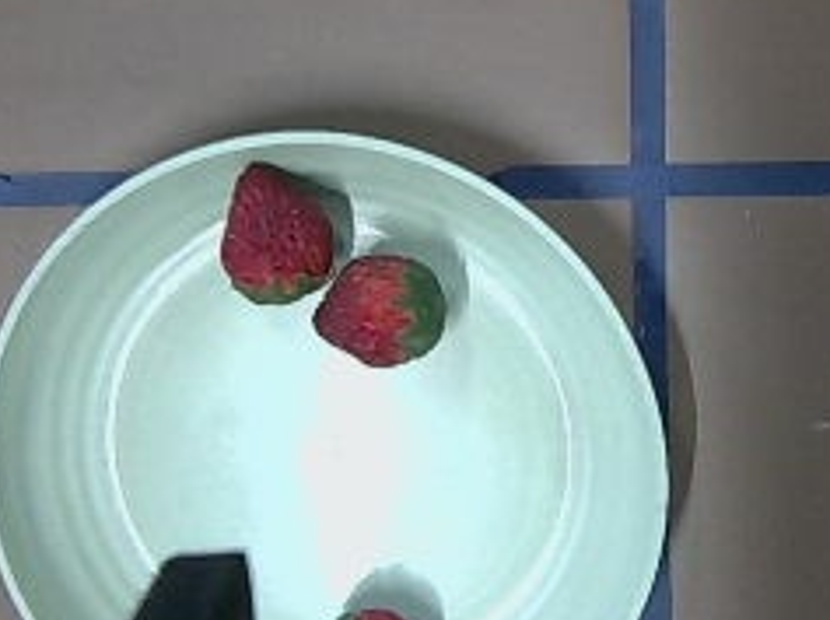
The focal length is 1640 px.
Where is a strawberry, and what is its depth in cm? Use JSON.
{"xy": [274, 253], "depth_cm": 44.9}
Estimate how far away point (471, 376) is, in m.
0.48
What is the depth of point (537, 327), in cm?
47.0
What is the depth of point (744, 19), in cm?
46.2
